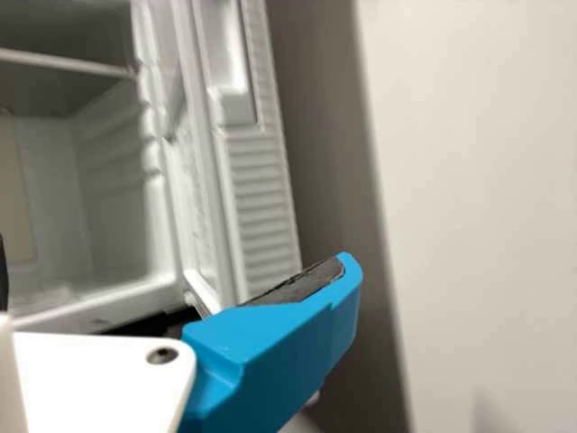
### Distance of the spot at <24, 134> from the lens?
Roughly 23.8 in

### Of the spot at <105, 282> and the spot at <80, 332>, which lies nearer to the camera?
The spot at <80, 332>

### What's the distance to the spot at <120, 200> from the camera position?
Roughly 22.5 in

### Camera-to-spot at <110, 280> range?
Roughly 21.5 in

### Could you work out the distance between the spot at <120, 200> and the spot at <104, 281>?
Roughly 4.5 in

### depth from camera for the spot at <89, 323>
Roughly 17.1 in

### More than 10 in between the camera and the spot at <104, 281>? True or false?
True

